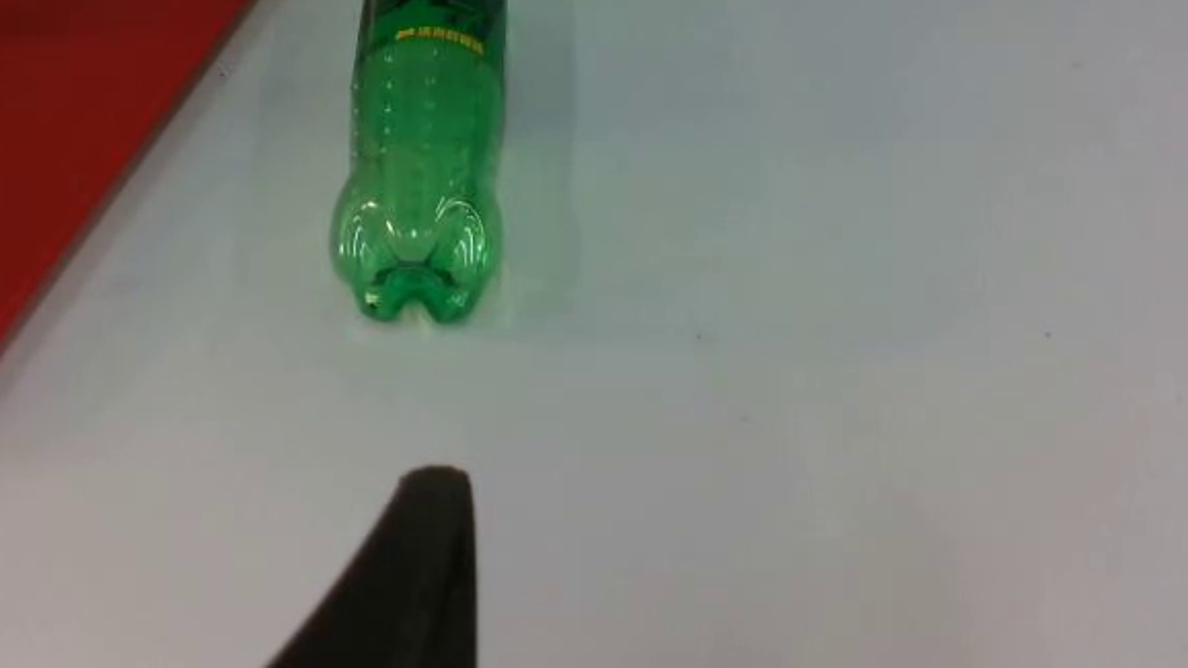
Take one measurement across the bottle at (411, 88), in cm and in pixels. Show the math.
Actual span: about 5.8 cm
Opposite edges: (353, 87), (503, 90)
Apparent span = sqrt((503 - 353)^2 + (90 - 87)^2) = 150 px
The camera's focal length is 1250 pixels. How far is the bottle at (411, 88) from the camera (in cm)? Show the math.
Depth = focal length * actual span / apparent span = 1250 * 5.8 / 150 = 48.3 cm
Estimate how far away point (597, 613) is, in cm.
39.6
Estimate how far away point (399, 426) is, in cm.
44.1
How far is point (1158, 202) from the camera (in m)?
0.496
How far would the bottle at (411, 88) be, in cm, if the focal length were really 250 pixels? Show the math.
Depth = focal length * actual span / apparent span = 250 * 5.8 / 150 = 9.7 cm
